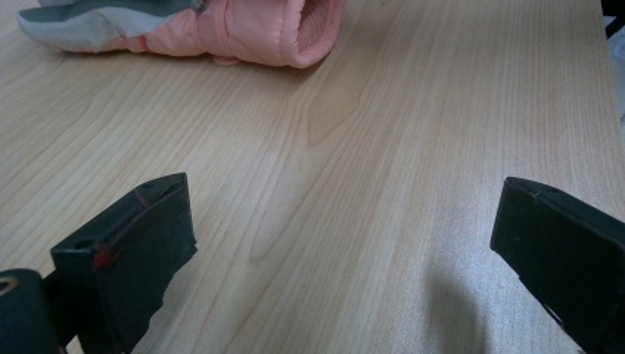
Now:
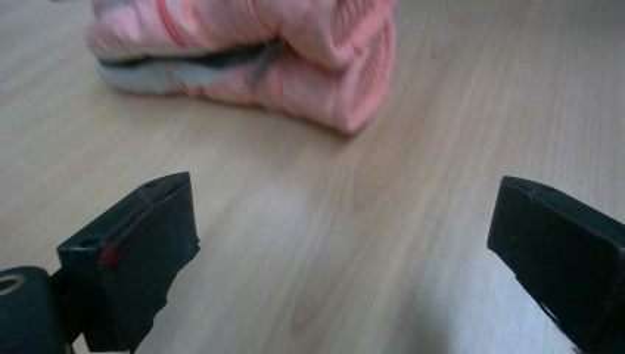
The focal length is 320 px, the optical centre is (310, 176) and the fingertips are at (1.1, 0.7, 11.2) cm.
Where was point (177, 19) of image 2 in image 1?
out of view
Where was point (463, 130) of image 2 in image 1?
[413, 67]
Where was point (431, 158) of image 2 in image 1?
[383, 94]
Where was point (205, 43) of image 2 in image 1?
out of view
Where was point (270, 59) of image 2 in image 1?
out of view
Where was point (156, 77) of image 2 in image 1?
[93, 28]
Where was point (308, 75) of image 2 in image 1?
[253, 4]
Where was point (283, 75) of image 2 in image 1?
[228, 9]
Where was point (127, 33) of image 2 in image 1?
out of view
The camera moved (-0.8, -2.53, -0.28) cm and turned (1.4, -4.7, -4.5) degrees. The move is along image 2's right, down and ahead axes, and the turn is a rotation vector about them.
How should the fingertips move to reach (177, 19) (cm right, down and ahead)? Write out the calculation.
Match in image 1: out of view, so can't triangulate
Depth ≈ 16.5 cm
Right of the camera = (x - centre x) × depth / focal length = (177 - 310) × 16.5 / 320 = -6.9 cm
Down from the camera = (y - centre y) × depth / focal length = (19 - 176) × 16.5 / 320 = -8.1 cm
Offset = (right, down, depth) - fingertips = (-6.9, -8.1, 16.5) - (1.1, 0.7, 11.2) = (-8.0, -8.8, 5.3) cm
Would closing now pinch that exact spot? no
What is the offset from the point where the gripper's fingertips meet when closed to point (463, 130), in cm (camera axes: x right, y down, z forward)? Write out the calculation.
Match in image 1: (413, 67)
Lens distortion: small
Corrected for the turn = (413, 67) rotated by (-1.4, 4.7, 4.5) degrees = (450, 82)
Parallax in y = 82 - 130 = -48 px
Pixels from centre = 82 - 176 = -94 px
Depth = (focal length × move down - pixels from centre × move ahead) / parallax = (320 × (-2.53) - (-94) × (-0.28)) / (-48) = (-809.6 - 26.32) / (-48) = -835.92 / (-48) = 17.4 cm
Right of the camera = (x - centre x) × depth / focal length = (463 - 310) × 17.4 / 320 = 8.3 cm
Down from the camera = (y - centre y) × depth / focal length = (130 - 176) × 17.4 / 320 = -2.5 cm
Offset = (right, down, depth) - fingertips = (8.3, -2.5, 17.4) - (1.1, 0.7, 11.2) = (7.2, -3.2, 6.2) cm
Would closing now pinch that exact spot? no
